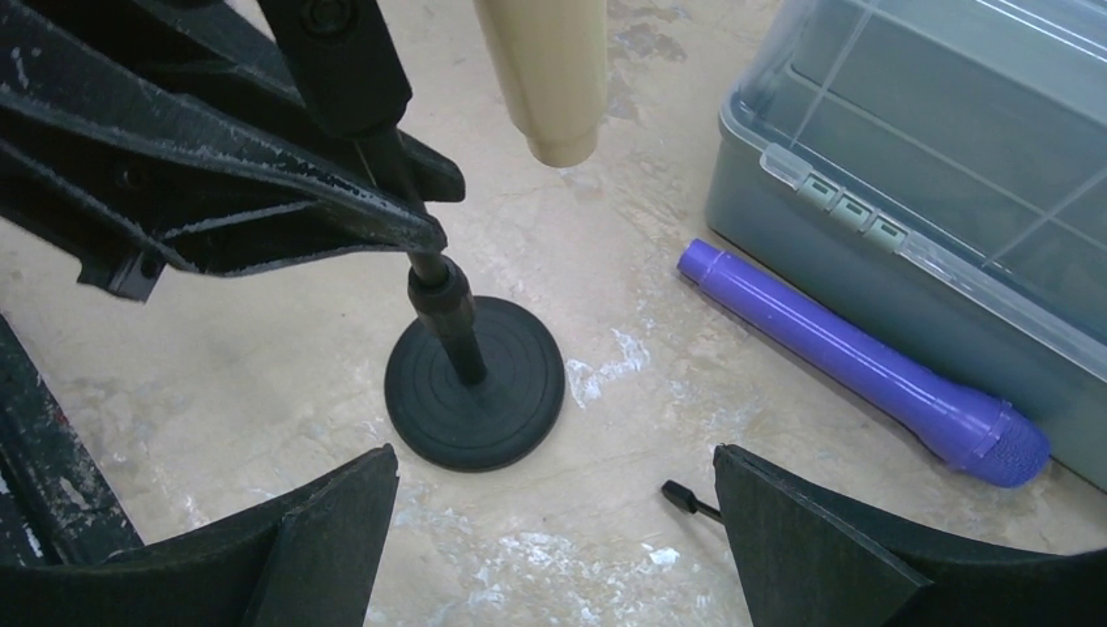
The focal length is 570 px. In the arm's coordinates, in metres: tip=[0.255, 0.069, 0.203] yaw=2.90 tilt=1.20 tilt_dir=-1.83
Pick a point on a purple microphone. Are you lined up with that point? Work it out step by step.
Purple microphone: at (970, 427)
Spot straight below the gripper: (545, 540)
Error right in the picture: about 0.236 m
Error up in the picture: about 0.051 m
Picture right, in the arm's axes = (cos(yaw), sin(yaw)) = (cos(2.90), sin(2.90)) = (-0.971, 0.239)
Picture up, in the arm's axes = (-sin(yaw), cos(yaw)) = (-0.239, -0.971)
Move = error right * picture right + error up * picture up = 0.236 * (-0.971, 0.239) + 0.051 * (-0.239, -0.971) = (-0.241, 0.007) m
New position = tip + move = (0.255, 0.069) + (-0.241, 0.007) = (0.014, 0.076) m
Distance to move = sqrt((-0.241)^2 + 0.007^2) = 0.241 m
Lined up (within 0.02 m)? 0.241 >= 0.02, so no
